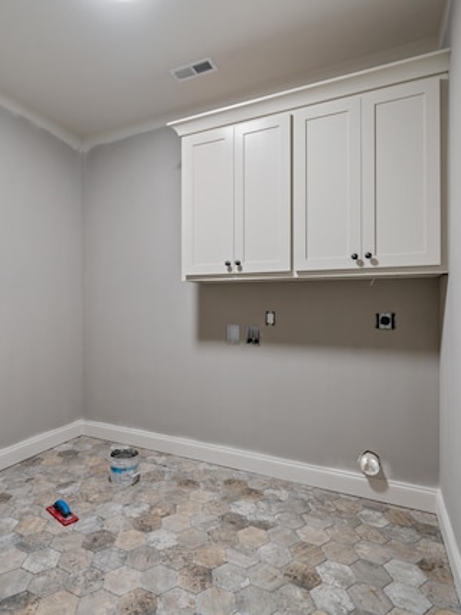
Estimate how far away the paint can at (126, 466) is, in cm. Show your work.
Edges: (124, 446), (124, 486)
Actual size ~ 26.6 cm
Size in the image = 486 - 446 = 40 px
Focal length ~ 390 px
Distance = focal length * actual size / size in the image = 390 * 26.6 / 40 = 259.4 cm
